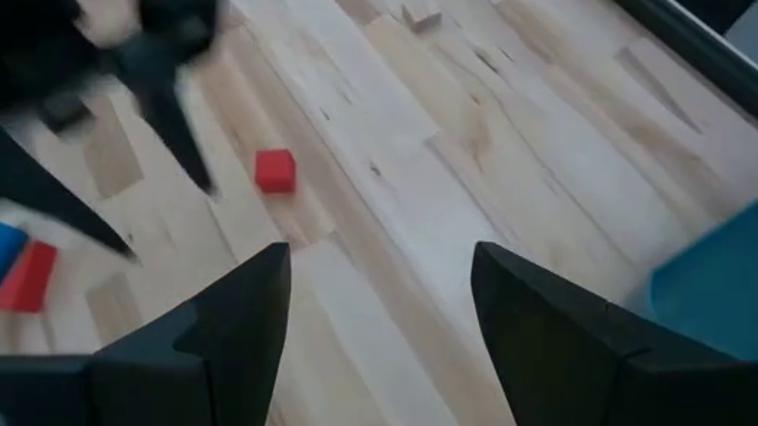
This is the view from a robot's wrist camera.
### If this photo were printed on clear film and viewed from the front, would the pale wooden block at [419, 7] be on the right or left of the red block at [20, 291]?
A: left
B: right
B

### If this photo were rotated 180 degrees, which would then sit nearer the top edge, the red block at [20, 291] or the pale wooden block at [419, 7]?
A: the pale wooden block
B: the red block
B

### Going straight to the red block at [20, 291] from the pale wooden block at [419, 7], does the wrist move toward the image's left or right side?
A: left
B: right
A

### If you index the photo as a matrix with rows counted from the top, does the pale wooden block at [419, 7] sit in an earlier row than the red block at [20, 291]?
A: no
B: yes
B

